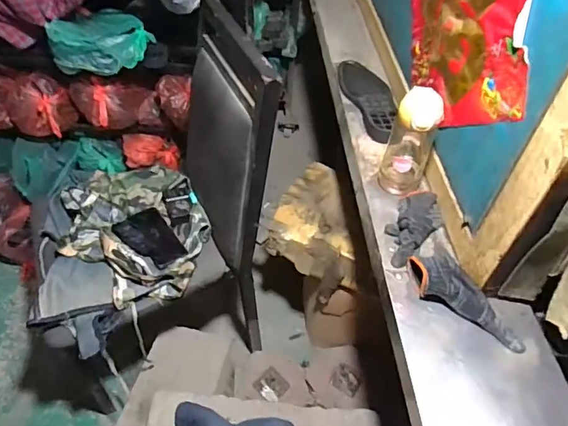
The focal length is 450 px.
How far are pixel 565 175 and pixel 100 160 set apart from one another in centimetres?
141.8

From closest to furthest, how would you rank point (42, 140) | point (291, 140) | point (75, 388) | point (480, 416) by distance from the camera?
point (480, 416) < point (75, 388) < point (42, 140) < point (291, 140)

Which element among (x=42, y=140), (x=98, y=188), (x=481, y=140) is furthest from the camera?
(x=42, y=140)

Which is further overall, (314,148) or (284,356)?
(314,148)

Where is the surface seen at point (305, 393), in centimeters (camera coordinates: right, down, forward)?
(5.6, 48.8, 122.9)

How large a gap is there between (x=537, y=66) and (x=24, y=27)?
128.9 centimetres

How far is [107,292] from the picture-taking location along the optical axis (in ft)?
2.968

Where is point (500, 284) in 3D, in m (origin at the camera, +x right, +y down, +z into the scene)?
(0.307, 0.101, 0.660)

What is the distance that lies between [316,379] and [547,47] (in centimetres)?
100.4

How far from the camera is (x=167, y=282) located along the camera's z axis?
3.143 feet

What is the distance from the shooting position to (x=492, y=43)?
636 millimetres

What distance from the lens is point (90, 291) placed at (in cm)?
89.5

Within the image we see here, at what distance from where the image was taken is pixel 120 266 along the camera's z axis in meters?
0.927

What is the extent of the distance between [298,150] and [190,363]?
1.180 meters

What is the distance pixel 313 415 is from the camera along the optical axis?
3.265 ft

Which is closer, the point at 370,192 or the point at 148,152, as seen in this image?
the point at 370,192

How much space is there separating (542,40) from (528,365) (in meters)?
0.422

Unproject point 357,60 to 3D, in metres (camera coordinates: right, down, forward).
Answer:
(0.179, -0.377, 1.129)

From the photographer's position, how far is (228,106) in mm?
844

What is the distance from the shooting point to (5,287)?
145.5 centimetres

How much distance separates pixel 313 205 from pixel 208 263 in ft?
1.073

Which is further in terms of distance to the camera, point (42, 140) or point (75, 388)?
point (42, 140)

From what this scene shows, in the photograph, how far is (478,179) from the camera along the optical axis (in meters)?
0.678
